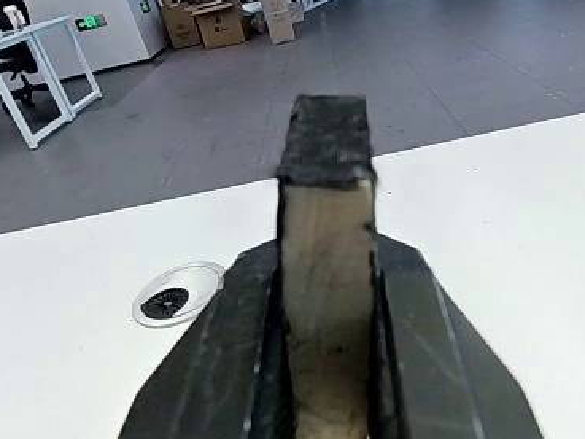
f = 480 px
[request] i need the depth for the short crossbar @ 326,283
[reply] 6.5 centimetres.
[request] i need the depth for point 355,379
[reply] 7.2 centimetres.
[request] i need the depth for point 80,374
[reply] 25.9 centimetres.
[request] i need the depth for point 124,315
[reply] 29.2 centimetres.
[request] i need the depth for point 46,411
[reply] 24.3 centimetres.
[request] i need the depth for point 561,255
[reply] 23.6 centimetres.
